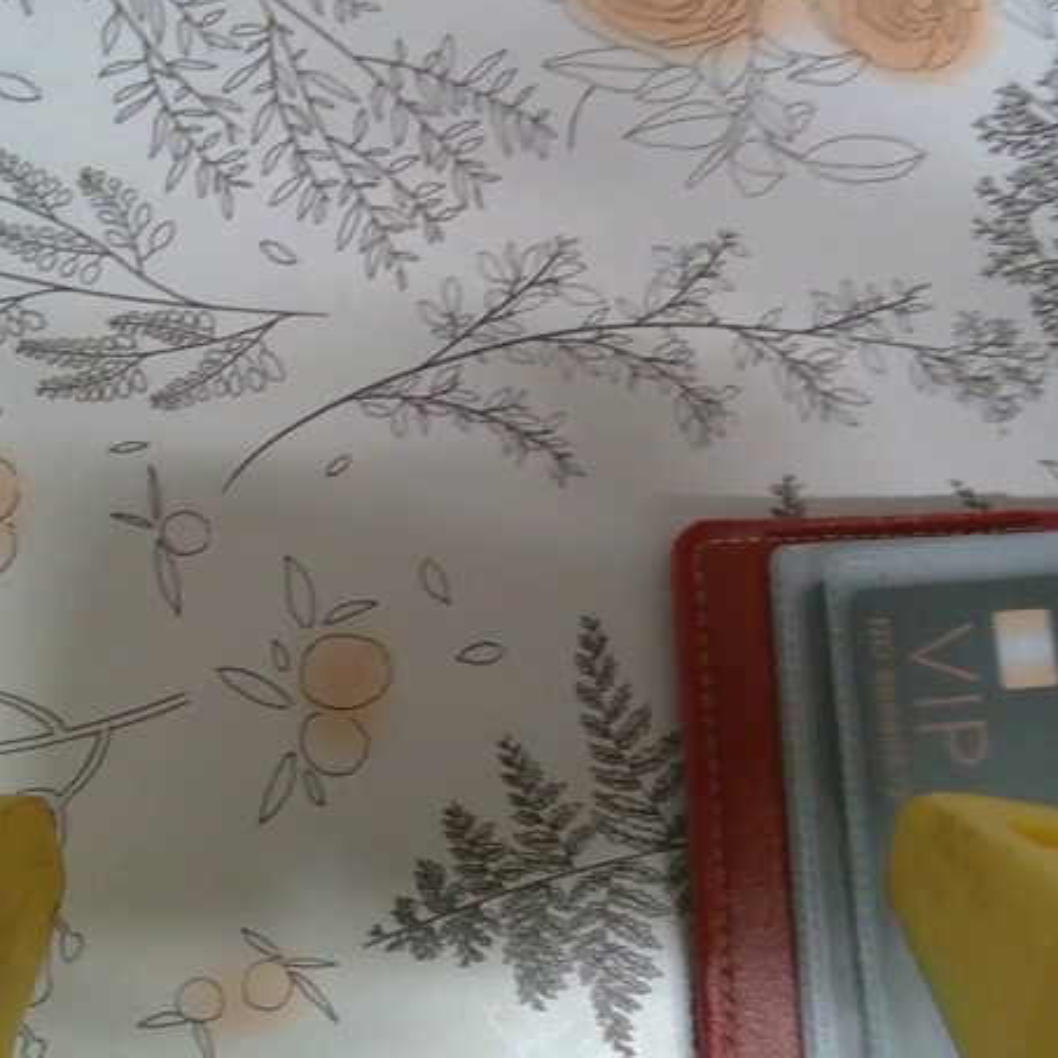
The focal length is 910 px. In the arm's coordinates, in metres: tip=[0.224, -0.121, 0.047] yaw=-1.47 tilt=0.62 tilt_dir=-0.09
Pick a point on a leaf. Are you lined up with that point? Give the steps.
Leaf: pixel (853, 157)
Going straight down, the gripper lands at: (473, 779)
Gap right in the picture: about 0.064 m
Gap up in the picture: about 0.097 m
Picture right, in the arm's axes = (cos(yaw), sin(yaw)) = (cos(-1.47), sin(-1.47)) = (0.101, -0.995)
Picture up, in the arm's axes = (-sin(yaw), cos(yaw)) = (0.995, 0.101)
Move = gap right * picture right + gap up * picture up = 0.064 * (0.101, -0.995) + 0.097 * (0.995, 0.101) = (0.103, -0.054) m
New position = tip + move = (0.224, -0.121) + (0.103, -0.054) = (0.327, -0.175) m
Distance to move = sqrt(0.103^2 + (-0.054)^2) = 0.116 m
Lined up (within 0.02 m)? 0.116 >= 0.02, so no
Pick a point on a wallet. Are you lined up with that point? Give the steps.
Wallet: pixel (755, 998)
Going straight down, the gripper lands at: (473, 779)
Gap right in the picture: about 0.038 m
Gap up in the picture: about -0.030 m
Picture right, in the arm's axes = (cos(yaw), sin(yaw)) = (cos(-1.47), sin(-1.47)) = (0.101, -0.995)
Picture up, in the arm's axes = (-sin(yaw), cos(yaw)) = (0.995, 0.101)
Move = gap right * picture right + gap up * picture up = 0.038 * (0.101, -0.995) + (-0.030) * (0.995, 0.101) = (-0.026, -0.041) m
New position = tip + move = (0.224, -0.121) + (-0.026, -0.041) = (0.198, -0.162) m
Distance to move = sqrt((-0.026)^2 + (-0.041)^2) = 0.049 m
Lined up (within 0.02 m)? 0.049 >= 0.02, so no
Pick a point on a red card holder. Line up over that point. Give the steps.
Red card holder: pixel (725, 613)
Going straight down, the gripper lands at: (473, 779)
Gap right in the picture: about 0.037 m
Gap up in the picture: about 0.023 m
Picture right, in the arm's axes = (cos(yaw), sin(yaw)) = (cos(-1.47), sin(-1.47)) = (0.101, -0.995)
Picture up, in the arm's axes = (-sin(yaw), cos(yaw)) = (0.995, 0.101)
Move = gap right * picture right + gap up * picture up = 0.037 * (0.101, -0.995) + 0.023 * (0.995, 0.101) = (0.027, -0.034) m
New position = tip + move = (0.224, -0.121) + (0.027, -0.034) = (0.251, -0.155) m
Distance to move = sqrt(0.027^2 + (-0.034)^2) = 0.043 m
Already lined up (within 0.02 m)? 0.043 >= 0.02, so no
